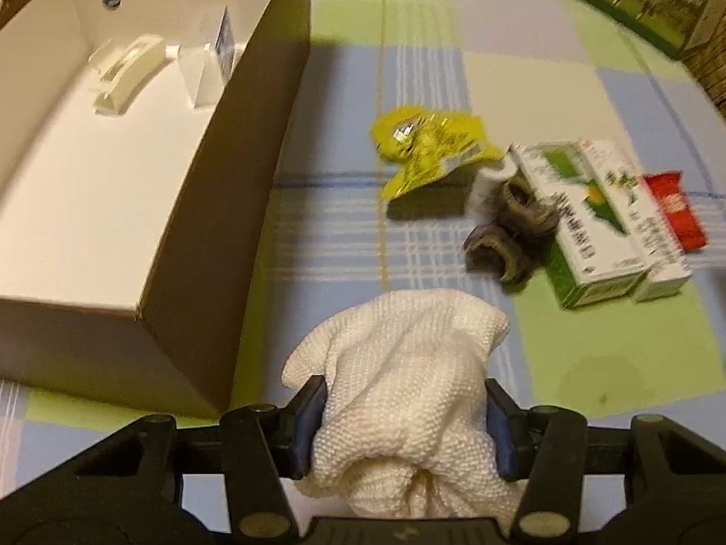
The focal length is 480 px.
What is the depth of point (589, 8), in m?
0.527
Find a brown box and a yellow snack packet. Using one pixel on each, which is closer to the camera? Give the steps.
Brown box: at (80, 251), depth ≈ 26.6 cm
Yellow snack packet: at (433, 144), depth ≈ 30.7 cm
Compare the depths: 26.6 < 30.7
Answer: brown box
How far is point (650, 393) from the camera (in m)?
0.255
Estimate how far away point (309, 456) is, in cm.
11.0
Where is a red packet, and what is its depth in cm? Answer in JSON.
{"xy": [664, 184], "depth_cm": 32.6}
